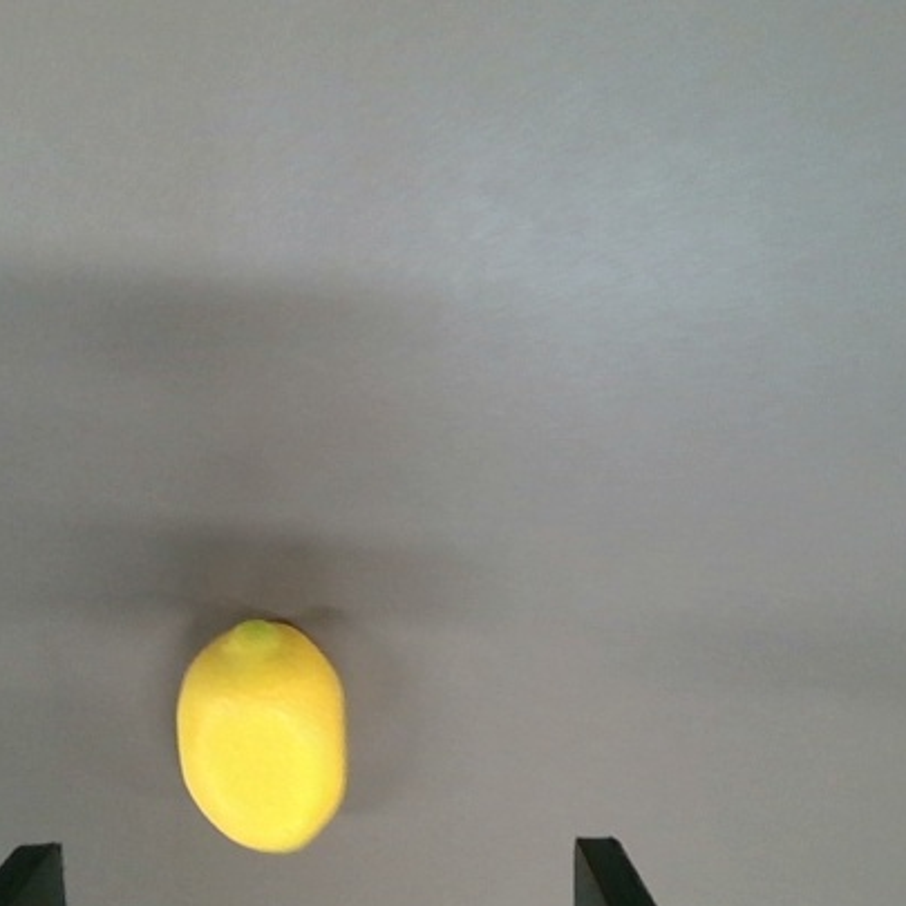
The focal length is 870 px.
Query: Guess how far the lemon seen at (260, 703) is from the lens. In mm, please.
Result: 292 mm
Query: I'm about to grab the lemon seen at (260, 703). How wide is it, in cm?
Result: 5.7 cm
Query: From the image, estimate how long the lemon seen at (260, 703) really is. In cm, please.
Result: 8.0 cm
